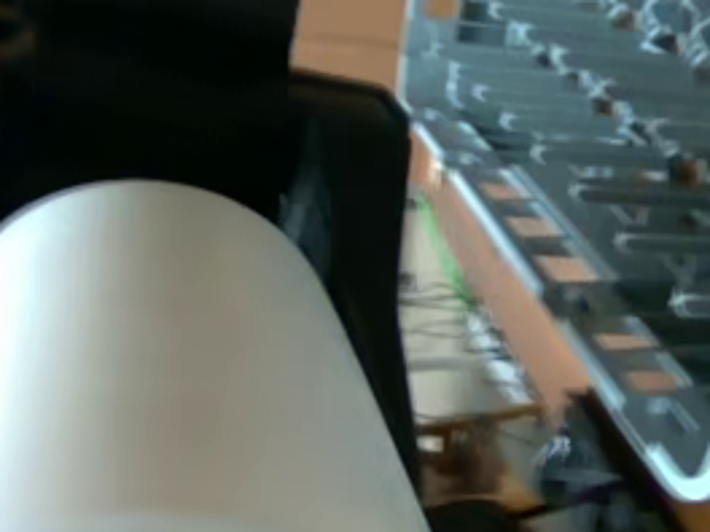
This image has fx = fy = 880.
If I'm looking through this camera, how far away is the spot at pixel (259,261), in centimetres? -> about 11.4 centimetres
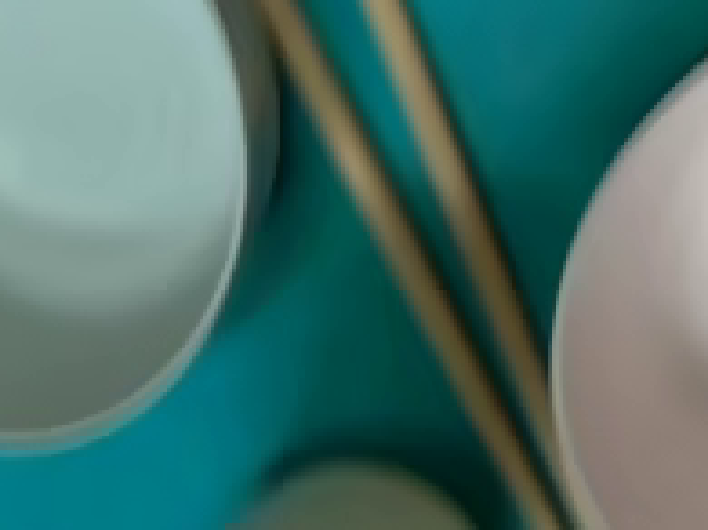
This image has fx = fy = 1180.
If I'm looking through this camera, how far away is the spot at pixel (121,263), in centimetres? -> about 25.5 centimetres
